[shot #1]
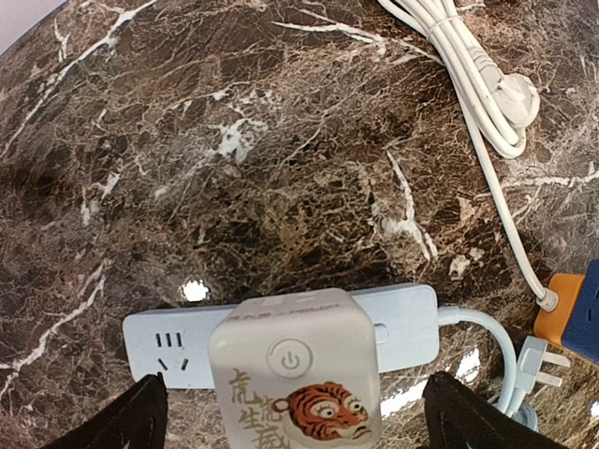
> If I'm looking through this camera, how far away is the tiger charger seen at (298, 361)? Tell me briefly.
Maybe 9.6cm.
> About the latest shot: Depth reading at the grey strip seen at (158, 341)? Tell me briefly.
Close to 15.8cm.
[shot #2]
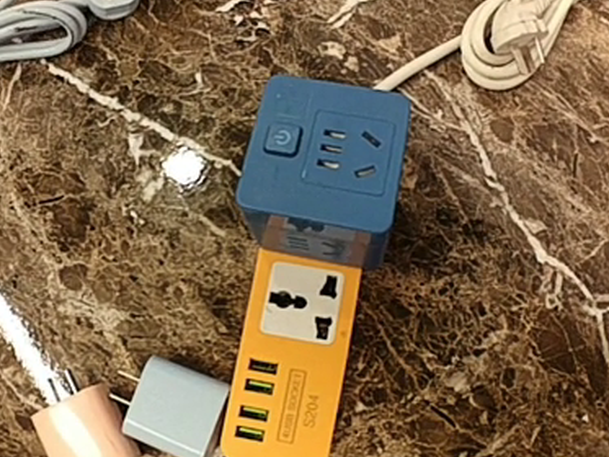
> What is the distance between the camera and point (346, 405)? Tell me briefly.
27.0cm from the camera.
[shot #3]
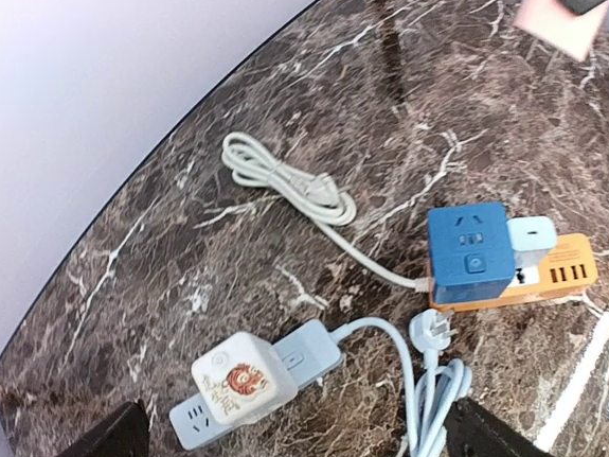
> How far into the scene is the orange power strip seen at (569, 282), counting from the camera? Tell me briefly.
25.3cm or so.
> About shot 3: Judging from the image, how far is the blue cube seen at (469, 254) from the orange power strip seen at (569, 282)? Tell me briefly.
About 11.9cm apart.
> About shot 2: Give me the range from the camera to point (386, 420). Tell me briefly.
Approximately 26.8cm.
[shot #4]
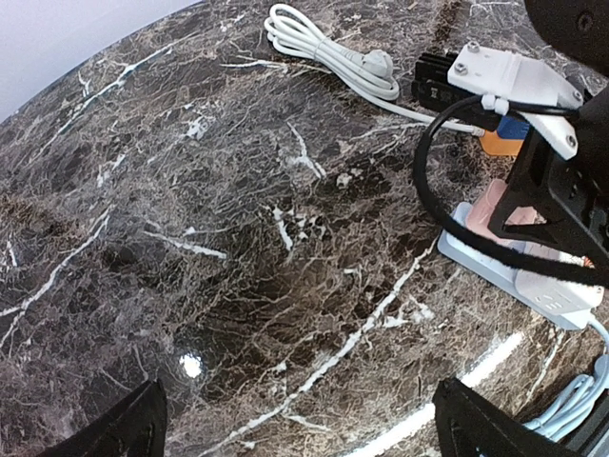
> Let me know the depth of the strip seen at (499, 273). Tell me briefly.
About 23.0cm from the camera.
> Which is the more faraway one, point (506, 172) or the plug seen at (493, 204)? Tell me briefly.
Farther: point (506, 172)
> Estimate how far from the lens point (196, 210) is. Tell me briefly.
Depth: 28.6cm.
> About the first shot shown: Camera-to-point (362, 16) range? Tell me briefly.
Somewhere near 19.6cm.
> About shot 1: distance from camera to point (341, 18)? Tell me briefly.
That's 19.6cm.
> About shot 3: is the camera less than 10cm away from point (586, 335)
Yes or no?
no
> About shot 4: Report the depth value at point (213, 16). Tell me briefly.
Maybe 38.2cm.
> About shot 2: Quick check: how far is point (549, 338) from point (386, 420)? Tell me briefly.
Best guess: 9.8cm.
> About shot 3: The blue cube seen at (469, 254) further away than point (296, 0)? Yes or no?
no
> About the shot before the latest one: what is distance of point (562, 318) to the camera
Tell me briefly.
It's 26.7cm away.
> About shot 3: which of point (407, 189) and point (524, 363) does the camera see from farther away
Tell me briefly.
Point (407, 189) is further.
